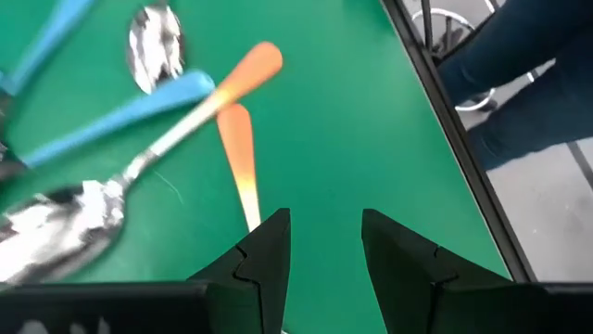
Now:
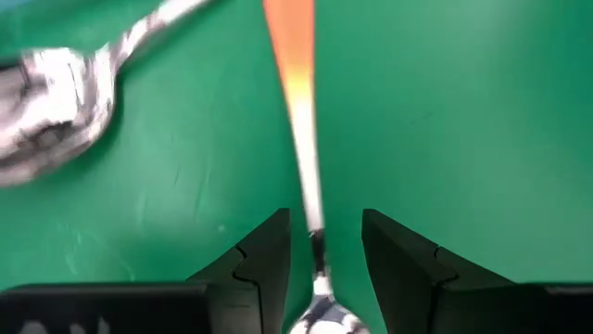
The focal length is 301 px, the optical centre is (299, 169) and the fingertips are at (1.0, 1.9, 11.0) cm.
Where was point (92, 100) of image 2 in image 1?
[112, 215]
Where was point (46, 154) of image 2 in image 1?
[86, 252]
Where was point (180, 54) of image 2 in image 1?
[164, 174]
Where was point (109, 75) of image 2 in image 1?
[120, 194]
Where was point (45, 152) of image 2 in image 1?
[85, 251]
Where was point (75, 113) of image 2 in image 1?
[103, 225]
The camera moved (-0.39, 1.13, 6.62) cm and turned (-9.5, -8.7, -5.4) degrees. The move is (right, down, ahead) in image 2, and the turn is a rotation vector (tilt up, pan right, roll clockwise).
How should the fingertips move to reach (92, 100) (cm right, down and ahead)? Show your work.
Same point in image 1: (112, 215)
Lens distortion: small
Without the rotation = (112, 215) rotated by (9.5, 8.7, 5.4) degrees = (170, 149)
Shift in x = 170 - 92 = 78 px
Pixels from centre = 170 - 299 = -129 px
Depth = (focal length · move right - pixels from centre · move ahead) / shift = (301 · (-0.39) - (-129) · 6.62) / 78 = (-117.39 - (-853.98)) / 78 = 736.59 / 78 = 9.4 cm
Right of the camera = (x - centre x) · depth / focal length = (92 - 299) · 9.4 / 301 = -6.5 cm
Down from the camera = (y - centre y) · depth / focal length = (100 - 169) · 9.4 / 301 = -2.2 cm
From the fingertips = (right, down, depth) - fingertips = (-6.5, -2.2, 9.4) - (1.0, 1.9, 11.0) = (-7.5, -4.1, -1.6) cm
If I closed now, would that point be between the fingertips? no
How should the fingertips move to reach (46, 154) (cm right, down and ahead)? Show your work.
Same point in image 1: (86, 252)
Lens distortion: small
Without the rotation = (86, 252) rotated by (9.5, 8.7, 5.4) degrees = (149, 179)
Shift in x = 149 - 46 = 103 px
Pixels from centre = 149 - 299 = -150 px
Depth = (focal length · move right - pixels from centre · move ahead) / shift = (301 · (-0.39) - (-150) · 6.62) / 103 = (-117.39 - (-993)) / 103 = 875.61 / 103 = 8.5 cm
Right of the camera = (x - centre x) · depth / focal length = (46 - 299) · 8.5 / 301 = -7.1 cm
Down from the camera = (y - centre y) · depth / focal length = (154 - 169) · 8.5 / 301 = -0.4 cm
From the fingertips = (right, down, depth) - fingertips = (-7.1, -0.4, 8.5) - (1.0, 1.9, 11.0) = (-8.1, -2.3, -2.5) cm
If I closed now, would that point be between the fingertips? no
